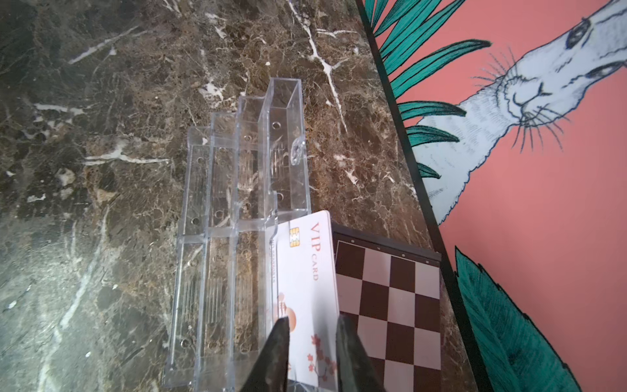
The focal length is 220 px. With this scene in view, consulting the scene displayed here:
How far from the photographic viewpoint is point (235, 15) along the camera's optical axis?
12.08 inches

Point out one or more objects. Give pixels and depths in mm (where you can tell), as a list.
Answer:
- credit card (305, 265): 132 mm
- checkered box (386, 305): 197 mm
- clear tray (220, 203)

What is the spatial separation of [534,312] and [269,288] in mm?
261

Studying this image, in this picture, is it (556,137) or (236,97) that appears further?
(236,97)

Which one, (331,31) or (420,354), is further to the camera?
(331,31)

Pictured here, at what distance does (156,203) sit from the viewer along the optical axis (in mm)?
212

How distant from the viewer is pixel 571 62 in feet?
0.585

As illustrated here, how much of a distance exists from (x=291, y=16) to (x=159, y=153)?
10.71 inches

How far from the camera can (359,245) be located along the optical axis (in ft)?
0.686

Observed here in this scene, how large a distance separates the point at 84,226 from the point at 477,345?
0.438 m

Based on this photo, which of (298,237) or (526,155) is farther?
(526,155)

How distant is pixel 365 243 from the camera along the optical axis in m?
0.211

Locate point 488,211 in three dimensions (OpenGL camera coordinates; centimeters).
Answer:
(20.0, -0.8, -24.8)

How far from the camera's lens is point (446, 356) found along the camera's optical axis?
0.234m

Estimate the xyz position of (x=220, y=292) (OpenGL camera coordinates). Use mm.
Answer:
(-83, -77, -202)

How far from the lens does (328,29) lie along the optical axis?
1.124 ft

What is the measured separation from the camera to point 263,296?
20.7 cm

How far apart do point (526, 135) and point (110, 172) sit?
39.8 cm
